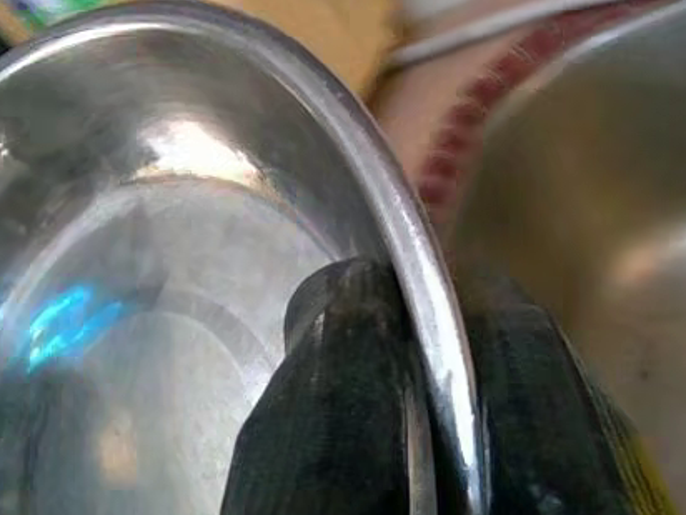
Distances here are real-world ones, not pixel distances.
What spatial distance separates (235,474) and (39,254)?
5.13 inches

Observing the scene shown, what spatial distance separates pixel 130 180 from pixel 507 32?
0.266 m

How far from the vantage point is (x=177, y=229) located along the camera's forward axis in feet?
0.497

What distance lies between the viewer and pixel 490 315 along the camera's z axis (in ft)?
0.242

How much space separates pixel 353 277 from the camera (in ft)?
0.261

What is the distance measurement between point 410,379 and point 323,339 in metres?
0.010

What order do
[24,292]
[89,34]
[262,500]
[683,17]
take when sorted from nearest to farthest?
1. [262,500]
2. [89,34]
3. [24,292]
4. [683,17]

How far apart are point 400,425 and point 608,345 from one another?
1.064 feet

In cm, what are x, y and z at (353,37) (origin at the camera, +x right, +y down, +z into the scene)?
(0.6, -12.3, 36.6)

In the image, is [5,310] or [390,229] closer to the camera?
[390,229]

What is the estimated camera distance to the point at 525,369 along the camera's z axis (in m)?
0.066

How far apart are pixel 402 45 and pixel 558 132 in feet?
0.417

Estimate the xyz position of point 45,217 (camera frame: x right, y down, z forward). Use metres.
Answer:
(-0.076, -0.010, 0.167)

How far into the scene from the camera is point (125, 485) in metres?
0.147

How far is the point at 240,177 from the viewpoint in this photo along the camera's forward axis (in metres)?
0.140

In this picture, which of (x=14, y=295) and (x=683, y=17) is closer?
(x=14, y=295)

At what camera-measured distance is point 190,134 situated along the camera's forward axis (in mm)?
140

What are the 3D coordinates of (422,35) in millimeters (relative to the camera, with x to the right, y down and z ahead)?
(50, -142, 417)

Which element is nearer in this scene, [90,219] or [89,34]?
[89,34]

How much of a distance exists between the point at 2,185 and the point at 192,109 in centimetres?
5.9

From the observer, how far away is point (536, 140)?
1.099 feet

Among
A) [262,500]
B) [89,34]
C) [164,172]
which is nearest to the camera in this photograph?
[262,500]

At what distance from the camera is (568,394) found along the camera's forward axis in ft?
0.206
